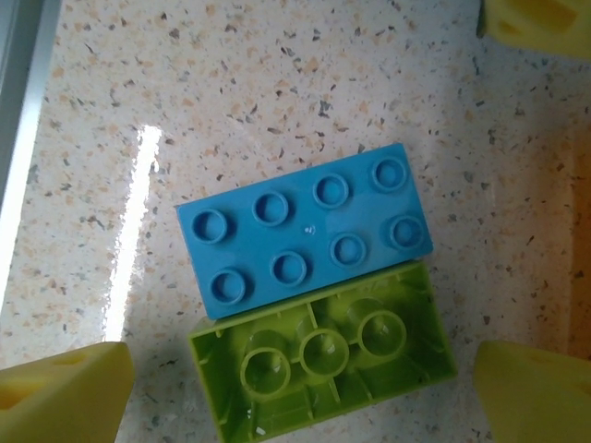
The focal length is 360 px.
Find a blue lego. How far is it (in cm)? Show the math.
Location: (278, 239)
Opposite edges: (193, 264), (417, 196)
Size in the image = √((417 - 193)² + (264 - 196)²) = 234 px
Physical size ≈ 6.3 cm
Depth = focal length · physical size / size in the image = 360 · 6.3 / 234 = 9.7 cm
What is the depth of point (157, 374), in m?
0.112
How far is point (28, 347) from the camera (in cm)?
11.0
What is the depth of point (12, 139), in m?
0.110
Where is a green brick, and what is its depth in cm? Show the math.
Location: (283, 366)
Opposite edges: (204, 387), (438, 318)
Size in the image = √((438 - 204)² + (387 - 318)²) = 244 px
Physical size ≈ 6.2 cm
Depth = focal length · physical size / size in the image = 360 · 6.2 / 244 = 9.1 cm
